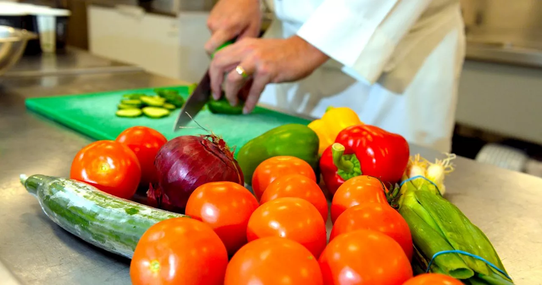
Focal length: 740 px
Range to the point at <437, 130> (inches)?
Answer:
49.7 in
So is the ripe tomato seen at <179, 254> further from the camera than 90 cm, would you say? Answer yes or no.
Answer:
no
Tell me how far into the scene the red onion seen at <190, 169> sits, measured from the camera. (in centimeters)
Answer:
67.2 cm
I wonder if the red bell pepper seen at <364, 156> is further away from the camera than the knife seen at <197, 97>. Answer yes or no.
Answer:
no
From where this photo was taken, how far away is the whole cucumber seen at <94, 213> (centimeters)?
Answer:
62.3 cm
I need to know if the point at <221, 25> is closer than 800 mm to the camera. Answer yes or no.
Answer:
no
